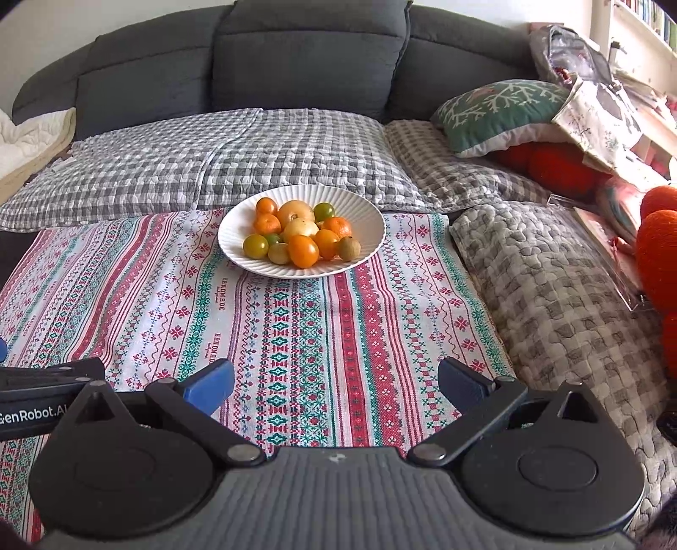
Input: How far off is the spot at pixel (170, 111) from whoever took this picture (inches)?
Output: The camera is 31.0 inches from the spot at pixel (170, 111).
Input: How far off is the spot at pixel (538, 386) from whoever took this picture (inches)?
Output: Roughly 10.1 inches.
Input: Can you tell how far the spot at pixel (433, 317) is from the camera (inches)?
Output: About 12.8 inches from the camera.
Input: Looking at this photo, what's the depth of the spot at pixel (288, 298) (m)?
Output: 0.331 metres from the camera.
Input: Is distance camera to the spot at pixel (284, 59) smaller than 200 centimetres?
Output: Yes.
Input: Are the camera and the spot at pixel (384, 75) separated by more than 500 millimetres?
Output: Yes.
